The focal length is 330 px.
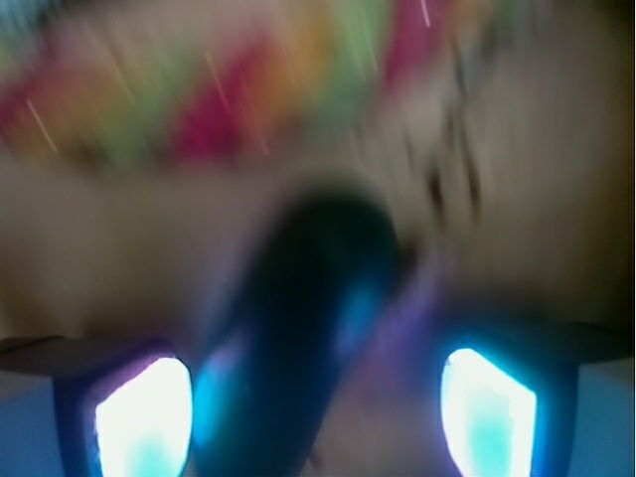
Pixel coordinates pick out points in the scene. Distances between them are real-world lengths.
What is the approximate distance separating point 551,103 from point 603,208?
30 millimetres

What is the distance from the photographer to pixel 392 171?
7.2cm

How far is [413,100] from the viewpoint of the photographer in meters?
0.07

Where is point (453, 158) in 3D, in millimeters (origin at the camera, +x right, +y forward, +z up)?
(34, 72, 19)

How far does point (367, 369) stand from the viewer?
0.272ft

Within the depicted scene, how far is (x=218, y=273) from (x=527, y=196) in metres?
0.07

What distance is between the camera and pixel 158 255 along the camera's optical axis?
0.252 ft

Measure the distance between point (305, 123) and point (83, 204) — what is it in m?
0.05

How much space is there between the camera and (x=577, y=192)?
7.3 cm

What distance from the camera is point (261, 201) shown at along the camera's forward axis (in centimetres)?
7.4

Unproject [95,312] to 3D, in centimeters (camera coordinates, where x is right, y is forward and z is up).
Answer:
(-5.2, 8.0, -1.7)

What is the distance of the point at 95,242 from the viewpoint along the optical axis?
0.08 meters

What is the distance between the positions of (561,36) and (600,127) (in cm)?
2.3

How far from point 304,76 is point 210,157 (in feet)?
0.09

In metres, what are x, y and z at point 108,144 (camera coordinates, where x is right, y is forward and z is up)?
(-0.043, 0.071, 0.022)

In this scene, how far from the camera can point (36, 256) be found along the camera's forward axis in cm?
7.7

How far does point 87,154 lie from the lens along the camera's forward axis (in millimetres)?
71

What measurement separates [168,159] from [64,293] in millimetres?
44
